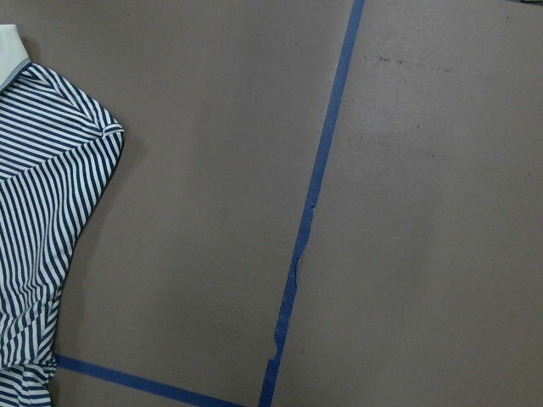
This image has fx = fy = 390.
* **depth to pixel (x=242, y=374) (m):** 0.322
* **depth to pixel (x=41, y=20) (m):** 0.390
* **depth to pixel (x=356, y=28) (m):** 0.363
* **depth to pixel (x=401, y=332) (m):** 0.318
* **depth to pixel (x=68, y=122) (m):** 0.367
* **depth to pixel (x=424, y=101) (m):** 0.348
